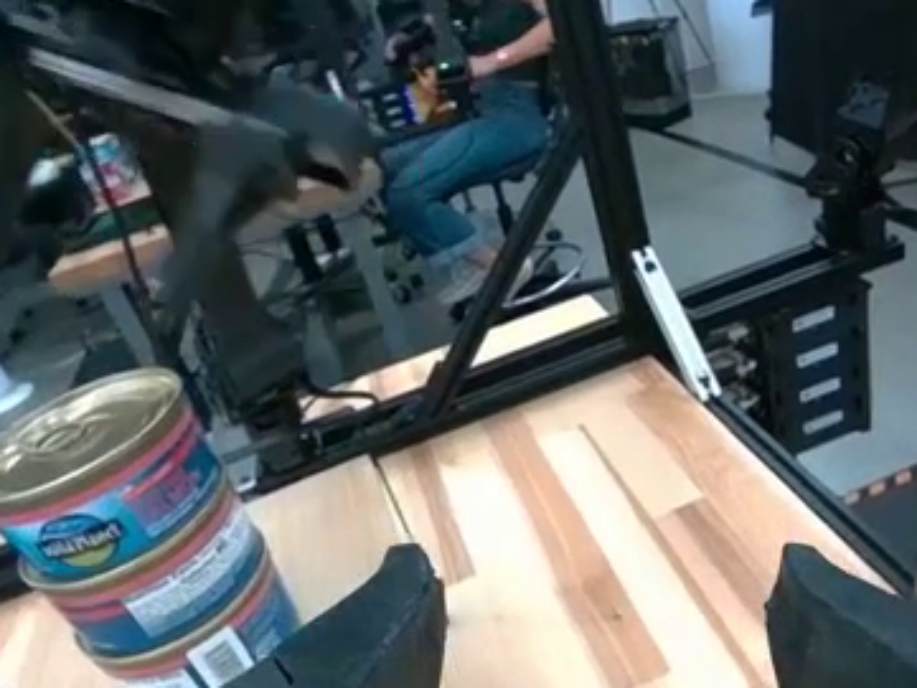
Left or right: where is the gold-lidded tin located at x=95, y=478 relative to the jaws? left
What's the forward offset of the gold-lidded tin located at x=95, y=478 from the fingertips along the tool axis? about 16.7cm
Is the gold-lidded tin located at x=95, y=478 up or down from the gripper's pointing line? down
